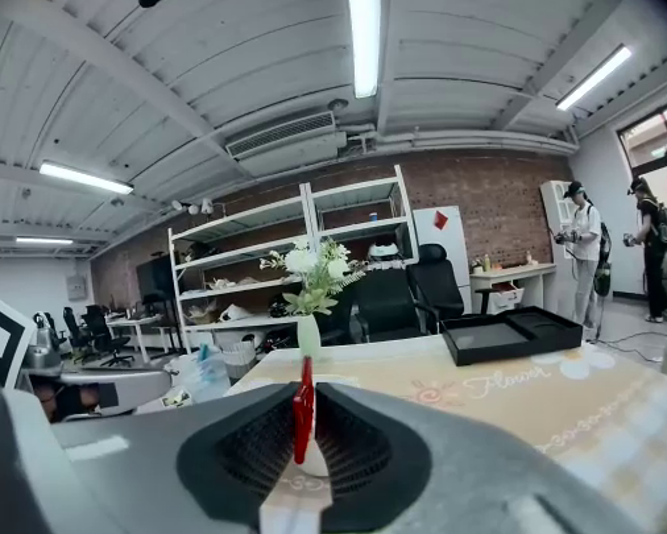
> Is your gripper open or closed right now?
It looks closed, or nearly so, around a thin red object.
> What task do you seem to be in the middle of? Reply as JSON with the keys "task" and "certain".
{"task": "handling a thin red object at a table with a flower vase and a black tray", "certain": false}
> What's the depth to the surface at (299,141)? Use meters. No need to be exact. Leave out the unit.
2.1
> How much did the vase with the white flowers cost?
I can't tell the vase's price from the photo.
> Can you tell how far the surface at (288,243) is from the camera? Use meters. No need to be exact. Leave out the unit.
2.1
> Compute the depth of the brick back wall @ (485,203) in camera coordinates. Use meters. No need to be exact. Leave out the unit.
2.4
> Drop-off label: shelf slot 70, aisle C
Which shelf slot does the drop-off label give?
Shelf slot 70
